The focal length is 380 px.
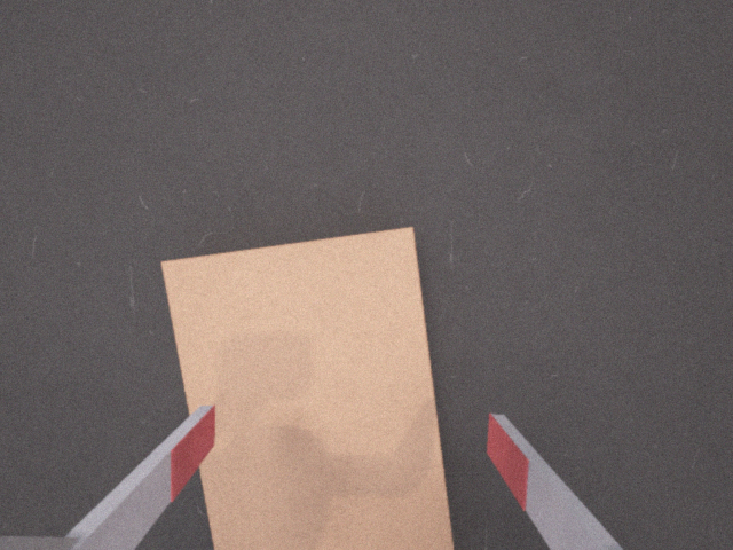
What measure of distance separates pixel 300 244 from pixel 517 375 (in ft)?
0.513

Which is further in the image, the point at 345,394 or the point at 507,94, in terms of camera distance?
the point at 507,94

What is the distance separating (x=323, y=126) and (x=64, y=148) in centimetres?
14.9

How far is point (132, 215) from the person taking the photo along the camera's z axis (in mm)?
222

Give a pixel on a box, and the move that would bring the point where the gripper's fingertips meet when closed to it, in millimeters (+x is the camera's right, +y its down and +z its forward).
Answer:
(314, 394), offset (-23, 7, 62)

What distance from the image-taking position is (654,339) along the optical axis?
23.9cm

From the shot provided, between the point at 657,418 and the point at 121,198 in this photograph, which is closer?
the point at 121,198

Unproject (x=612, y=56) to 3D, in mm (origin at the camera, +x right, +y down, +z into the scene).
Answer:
(145, -129, 224)

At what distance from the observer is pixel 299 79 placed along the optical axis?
0.219 metres

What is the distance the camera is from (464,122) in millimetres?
224

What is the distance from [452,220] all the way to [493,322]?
0.222 ft

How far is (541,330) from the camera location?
236mm

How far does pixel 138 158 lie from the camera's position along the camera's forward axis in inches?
8.63

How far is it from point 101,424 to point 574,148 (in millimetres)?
332

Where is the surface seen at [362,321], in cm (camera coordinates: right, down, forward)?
(-0.2, 2.4, 20.0)

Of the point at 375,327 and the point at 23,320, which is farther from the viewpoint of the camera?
the point at 23,320

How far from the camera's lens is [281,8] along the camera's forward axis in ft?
0.706

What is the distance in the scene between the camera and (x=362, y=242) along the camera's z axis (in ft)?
0.645
